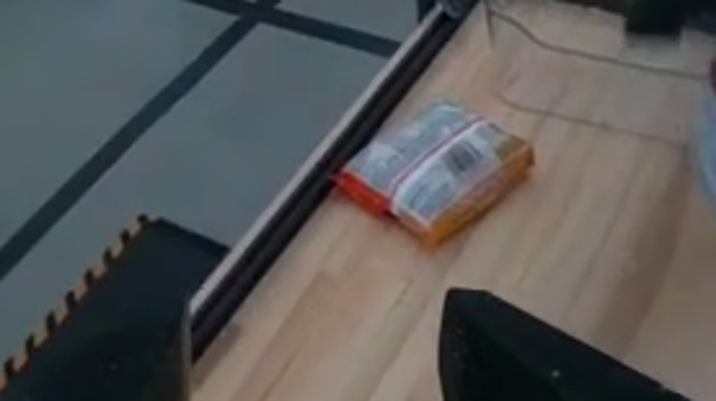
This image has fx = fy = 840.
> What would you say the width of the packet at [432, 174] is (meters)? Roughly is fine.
Roughly 0.12 meters
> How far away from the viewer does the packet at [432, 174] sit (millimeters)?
Roughly 691 millimeters
